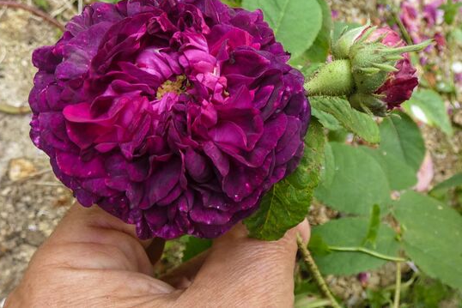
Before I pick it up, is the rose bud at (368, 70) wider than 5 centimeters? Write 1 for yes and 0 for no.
0
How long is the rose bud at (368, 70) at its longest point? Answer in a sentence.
Lengthwise, the rose bud at (368, 70) comes in at around 3.6 centimeters.
